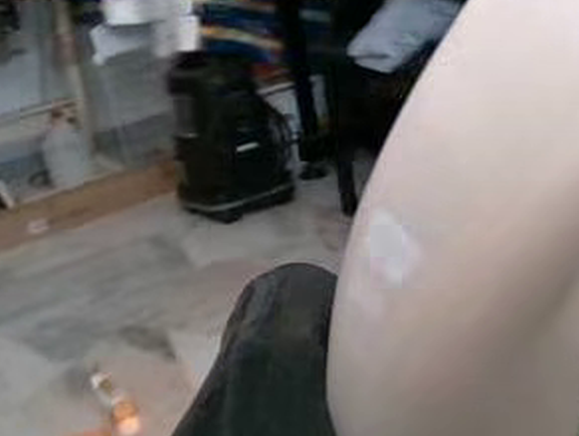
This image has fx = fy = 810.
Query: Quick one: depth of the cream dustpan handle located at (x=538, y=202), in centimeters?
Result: 6.5 centimeters
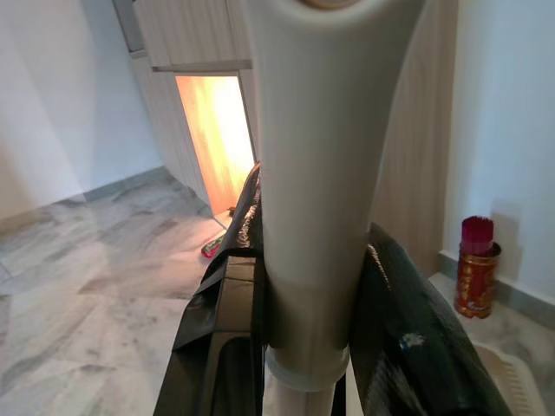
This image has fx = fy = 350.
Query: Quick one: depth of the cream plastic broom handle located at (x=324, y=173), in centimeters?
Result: 5.8 centimeters
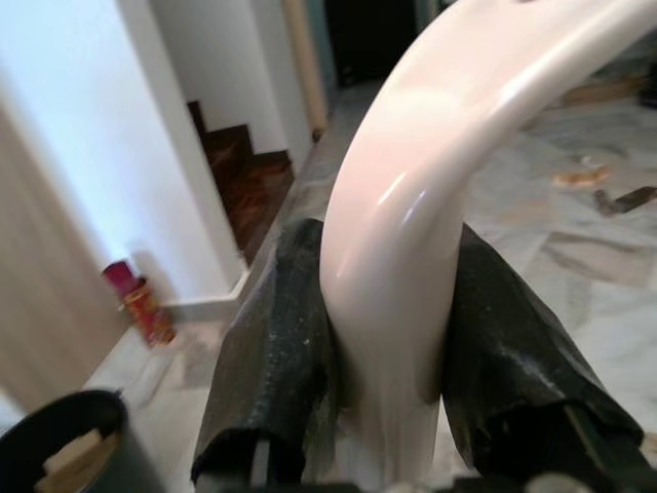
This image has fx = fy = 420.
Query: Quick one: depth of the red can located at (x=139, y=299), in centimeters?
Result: 121.8 centimeters
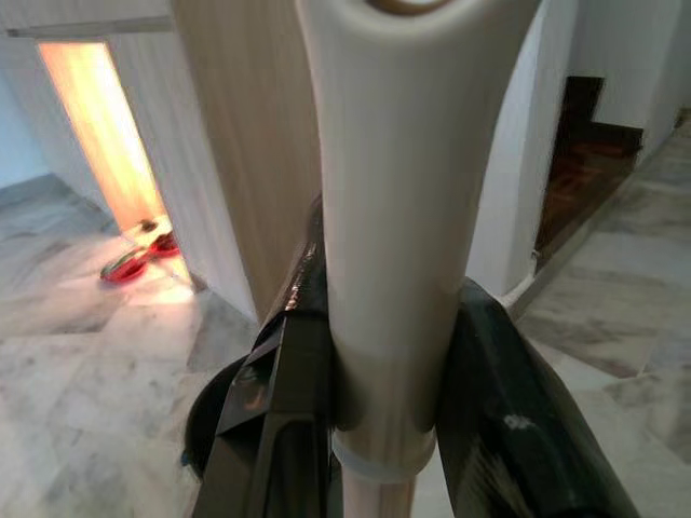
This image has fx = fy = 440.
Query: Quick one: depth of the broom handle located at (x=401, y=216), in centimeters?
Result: 5.7 centimeters
